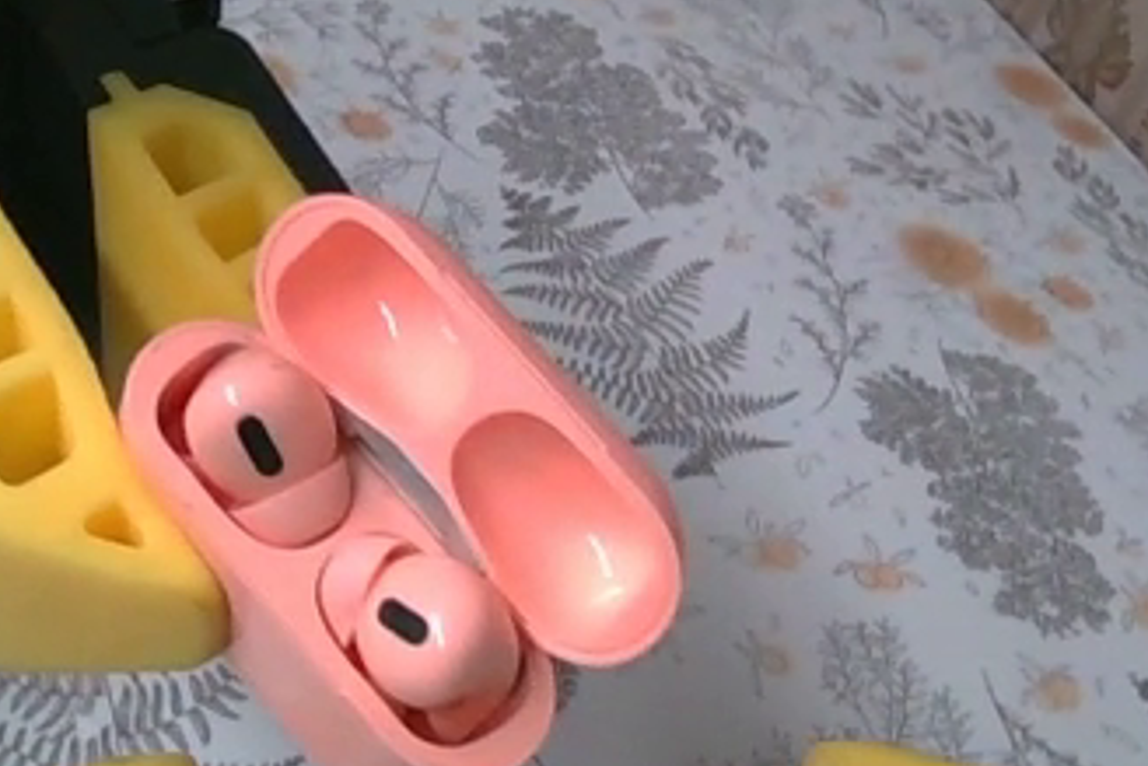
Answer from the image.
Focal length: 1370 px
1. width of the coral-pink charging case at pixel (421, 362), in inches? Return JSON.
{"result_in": 2.2}
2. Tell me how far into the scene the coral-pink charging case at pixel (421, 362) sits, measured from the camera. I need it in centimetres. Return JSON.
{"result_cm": 15.2}
